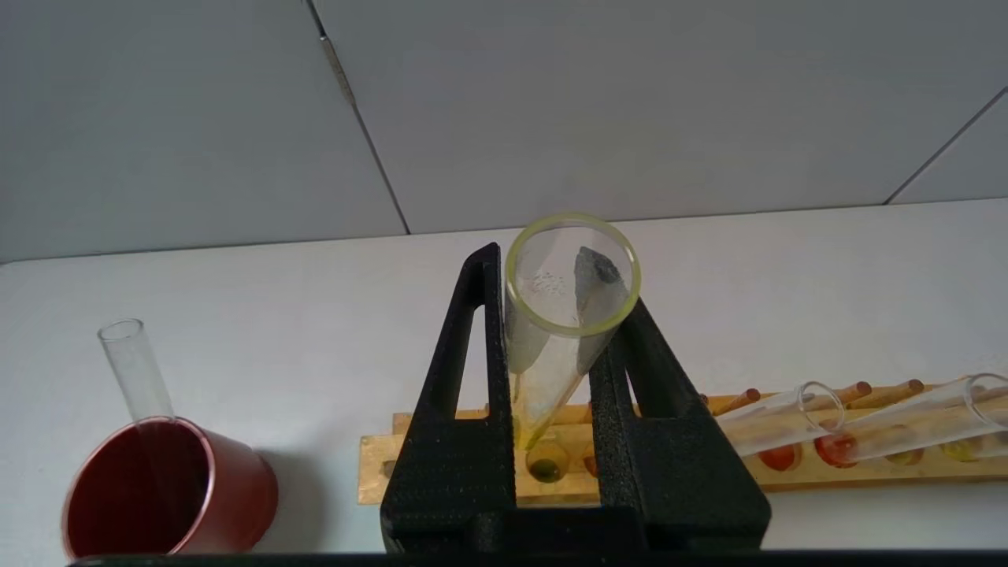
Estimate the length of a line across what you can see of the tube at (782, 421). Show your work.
Physical span ≈ 2.7 cm
Edges: (773, 395), (791, 443)
Span in pixels = √((791 - 773)² + (443 - 395)²) = 51 px
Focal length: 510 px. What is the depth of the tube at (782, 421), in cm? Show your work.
Depth = focal length · physical span / span in pixels = 510 · 2.7 / 51 = 27.0 cm
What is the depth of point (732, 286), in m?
0.402
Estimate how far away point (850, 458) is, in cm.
25.6
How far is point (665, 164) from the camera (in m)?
0.374
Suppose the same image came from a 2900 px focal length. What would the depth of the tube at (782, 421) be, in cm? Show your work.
Depth = focal length · physical span / span in pixels = 2900 · 2.7 / 51 = 153.5 cm
